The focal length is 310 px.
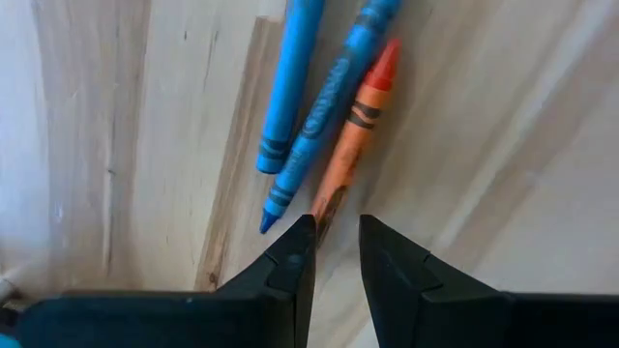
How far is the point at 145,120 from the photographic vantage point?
109mm

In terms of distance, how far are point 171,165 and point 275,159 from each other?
4.2 cm

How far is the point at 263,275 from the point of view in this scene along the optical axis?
63 mm

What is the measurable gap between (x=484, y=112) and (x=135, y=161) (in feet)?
0.398

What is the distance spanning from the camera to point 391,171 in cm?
10.6

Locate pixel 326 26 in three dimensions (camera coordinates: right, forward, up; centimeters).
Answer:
(0.4, 8.9, 4.3)

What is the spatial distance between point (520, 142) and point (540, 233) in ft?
0.120

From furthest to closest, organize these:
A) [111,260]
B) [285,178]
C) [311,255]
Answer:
[111,260]
[285,178]
[311,255]

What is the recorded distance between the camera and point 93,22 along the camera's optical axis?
97mm

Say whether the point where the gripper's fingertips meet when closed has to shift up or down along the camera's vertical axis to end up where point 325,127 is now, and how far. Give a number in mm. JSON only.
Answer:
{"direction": "up", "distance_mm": 34}

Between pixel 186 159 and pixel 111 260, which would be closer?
pixel 186 159

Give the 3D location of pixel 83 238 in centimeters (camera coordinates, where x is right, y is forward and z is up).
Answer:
(-10.2, 13.9, -2.8)

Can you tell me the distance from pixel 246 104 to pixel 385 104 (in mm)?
45

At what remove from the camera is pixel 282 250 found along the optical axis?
0.075m

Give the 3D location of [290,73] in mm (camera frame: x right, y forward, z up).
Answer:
(-6, 90, 30)

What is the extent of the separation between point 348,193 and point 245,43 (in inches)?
2.35

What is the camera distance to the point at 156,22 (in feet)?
0.310

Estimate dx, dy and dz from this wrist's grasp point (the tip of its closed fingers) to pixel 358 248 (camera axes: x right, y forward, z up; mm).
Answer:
(8, 12, -9)

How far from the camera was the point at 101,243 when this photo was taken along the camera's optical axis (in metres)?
0.139

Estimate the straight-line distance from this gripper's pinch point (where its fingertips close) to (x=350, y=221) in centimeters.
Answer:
0.9

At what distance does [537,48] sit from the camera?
0.085 metres

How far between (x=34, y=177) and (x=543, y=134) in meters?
0.188

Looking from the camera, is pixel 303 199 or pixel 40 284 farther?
pixel 40 284

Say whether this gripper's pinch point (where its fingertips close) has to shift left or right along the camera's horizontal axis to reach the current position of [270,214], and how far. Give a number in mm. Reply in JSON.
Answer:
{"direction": "left", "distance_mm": 25}

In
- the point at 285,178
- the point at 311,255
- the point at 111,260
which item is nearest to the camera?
the point at 311,255

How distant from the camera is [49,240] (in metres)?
0.142

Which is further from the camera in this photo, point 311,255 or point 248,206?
point 248,206
